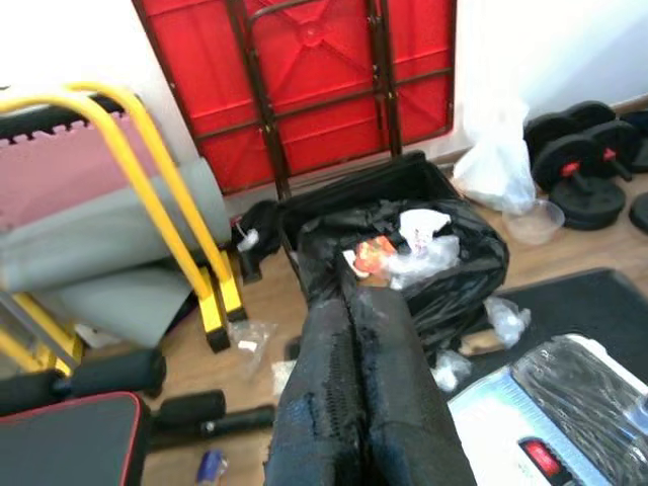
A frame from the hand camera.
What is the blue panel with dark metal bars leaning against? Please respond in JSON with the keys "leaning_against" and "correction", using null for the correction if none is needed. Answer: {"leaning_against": "a white wall", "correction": "The panel with dark metal bars is red, not blue."}
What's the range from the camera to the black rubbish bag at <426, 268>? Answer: 0.980 meters
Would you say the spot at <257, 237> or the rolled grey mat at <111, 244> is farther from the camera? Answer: The spot at <257, 237>
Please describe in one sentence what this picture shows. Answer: The picture shows a dark gripper extended over a bin lined with a black bag containing some rubbish, surrounded by exercise equipment, grey mats, yellow bars and a red panel leaning against a white wall.
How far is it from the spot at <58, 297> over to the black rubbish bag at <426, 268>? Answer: 0.973 meters
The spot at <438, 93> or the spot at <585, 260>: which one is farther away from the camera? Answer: The spot at <438, 93>
